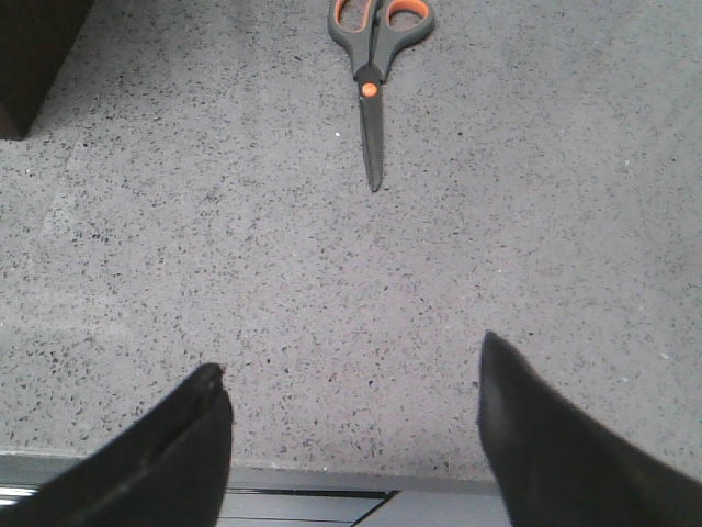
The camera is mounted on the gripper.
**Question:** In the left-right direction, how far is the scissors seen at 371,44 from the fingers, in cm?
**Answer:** Should be 1.2cm right.

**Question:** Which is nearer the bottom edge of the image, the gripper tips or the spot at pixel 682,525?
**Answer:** The spot at pixel 682,525 is nearer the bottom of the image than the gripper tips.

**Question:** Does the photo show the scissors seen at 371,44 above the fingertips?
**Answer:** Yes.

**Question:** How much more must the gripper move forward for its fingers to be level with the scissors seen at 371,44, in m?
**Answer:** Something like 0.322m.

